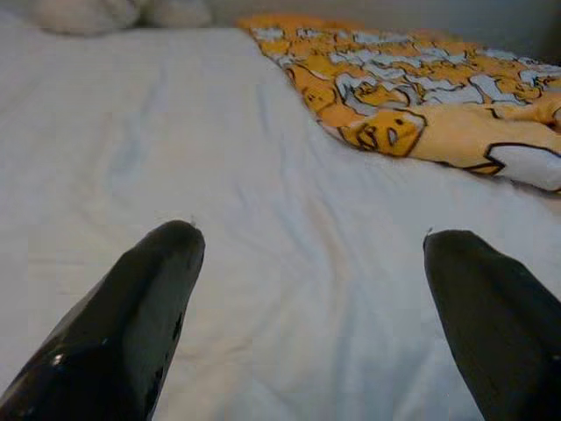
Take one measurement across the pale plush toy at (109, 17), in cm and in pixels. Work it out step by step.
Physical size ≈ 46.6 cm
Edge pixels: (35, 17), (210, 17)
Size in pixels = 210 - 35 = 175 px
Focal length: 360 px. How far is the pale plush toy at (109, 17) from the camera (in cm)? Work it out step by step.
Distance from the camera = focal length · physical size / size in pixels = 360 · 46.6 / 175 = 95.9 cm
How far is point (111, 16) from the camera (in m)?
0.934
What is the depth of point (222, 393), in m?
0.233
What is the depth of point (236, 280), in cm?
28.6
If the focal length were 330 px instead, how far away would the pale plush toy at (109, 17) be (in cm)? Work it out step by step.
Distance from the camera = focal length · physical size / size in pixels = 330 · 46.6 / 175 = 87.9 cm
